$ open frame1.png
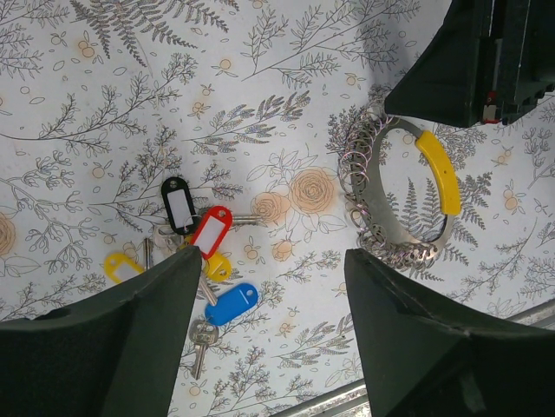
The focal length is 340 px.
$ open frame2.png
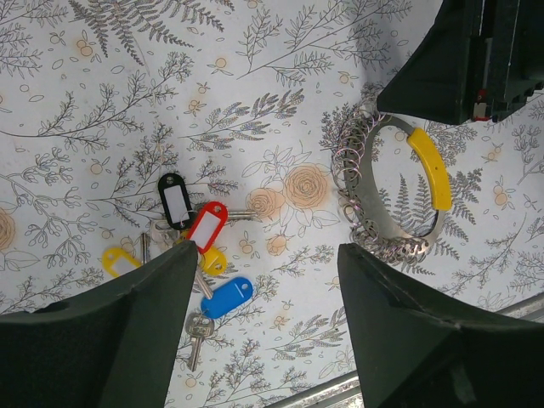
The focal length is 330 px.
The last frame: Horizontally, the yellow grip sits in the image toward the right.
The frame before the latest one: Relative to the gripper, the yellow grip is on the right.
